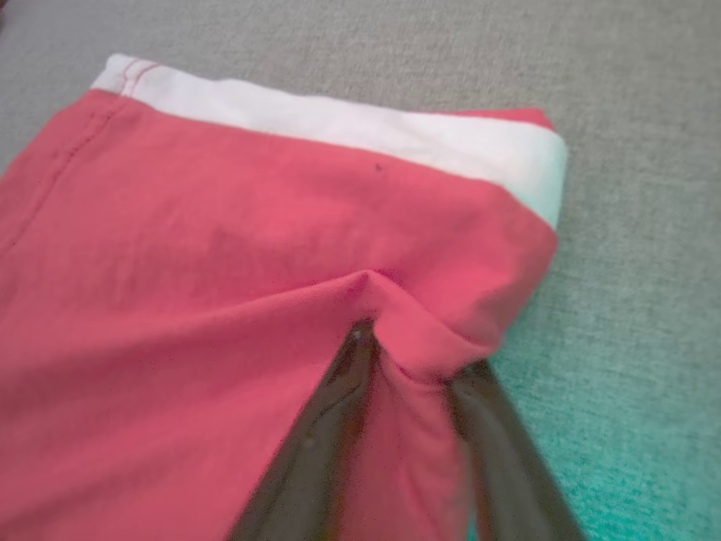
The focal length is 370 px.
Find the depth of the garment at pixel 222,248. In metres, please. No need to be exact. 0.12
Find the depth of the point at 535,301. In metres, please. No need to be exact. 0.10
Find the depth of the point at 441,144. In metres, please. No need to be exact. 0.11
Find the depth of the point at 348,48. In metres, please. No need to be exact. 0.16
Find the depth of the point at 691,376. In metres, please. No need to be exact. 0.08
